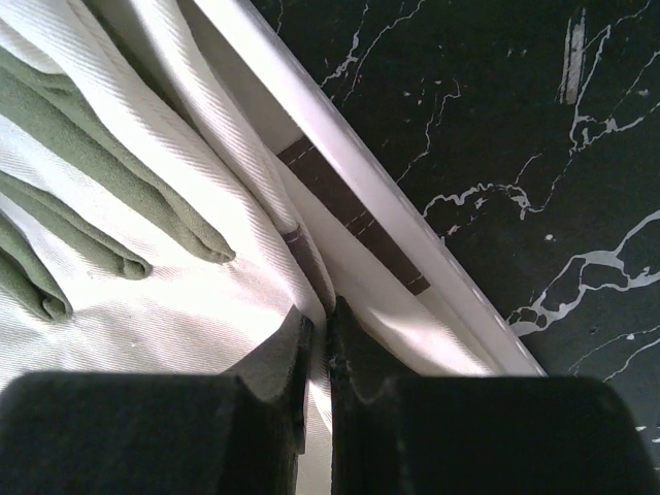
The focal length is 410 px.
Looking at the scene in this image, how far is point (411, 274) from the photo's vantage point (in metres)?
0.165

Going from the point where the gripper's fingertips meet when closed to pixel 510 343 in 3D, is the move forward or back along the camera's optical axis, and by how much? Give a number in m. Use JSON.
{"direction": "forward", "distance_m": 0.019}

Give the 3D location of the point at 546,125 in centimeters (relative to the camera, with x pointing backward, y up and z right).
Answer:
(-14.6, 4.6, 7.8)

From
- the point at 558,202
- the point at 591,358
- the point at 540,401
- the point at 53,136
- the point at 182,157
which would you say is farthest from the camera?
the point at 591,358

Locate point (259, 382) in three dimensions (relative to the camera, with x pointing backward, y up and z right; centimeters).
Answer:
(-7.2, -2.3, -1.3)

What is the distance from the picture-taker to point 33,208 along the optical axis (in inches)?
5.93

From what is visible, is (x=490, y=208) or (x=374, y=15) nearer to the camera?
(x=374, y=15)

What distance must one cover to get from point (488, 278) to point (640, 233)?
0.195 ft

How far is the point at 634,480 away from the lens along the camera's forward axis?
0.029m

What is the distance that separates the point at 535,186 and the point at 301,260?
0.100m

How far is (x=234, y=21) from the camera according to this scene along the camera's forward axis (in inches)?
5.41

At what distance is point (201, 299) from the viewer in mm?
153

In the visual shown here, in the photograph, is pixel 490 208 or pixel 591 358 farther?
pixel 591 358

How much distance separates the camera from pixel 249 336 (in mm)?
157

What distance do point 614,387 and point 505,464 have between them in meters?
0.201

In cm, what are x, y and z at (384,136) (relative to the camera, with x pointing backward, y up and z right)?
(-15.5, 4.4, 2.0)

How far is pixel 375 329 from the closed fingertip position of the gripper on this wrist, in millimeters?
24

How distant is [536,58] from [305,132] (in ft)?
0.277

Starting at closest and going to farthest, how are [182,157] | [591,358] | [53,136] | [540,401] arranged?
[540,401], [182,157], [53,136], [591,358]

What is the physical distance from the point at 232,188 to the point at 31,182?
0.095m

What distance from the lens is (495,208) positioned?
16.0 centimetres

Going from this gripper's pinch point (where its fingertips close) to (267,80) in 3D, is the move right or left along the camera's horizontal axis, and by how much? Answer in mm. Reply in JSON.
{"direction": "left", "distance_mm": 20}

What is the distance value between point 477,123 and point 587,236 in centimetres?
6.4

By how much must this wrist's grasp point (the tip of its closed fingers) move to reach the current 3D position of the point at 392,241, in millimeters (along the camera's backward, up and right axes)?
(-12, 24, 27)

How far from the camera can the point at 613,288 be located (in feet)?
0.545

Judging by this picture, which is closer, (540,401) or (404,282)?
(540,401)

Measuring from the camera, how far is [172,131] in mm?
108
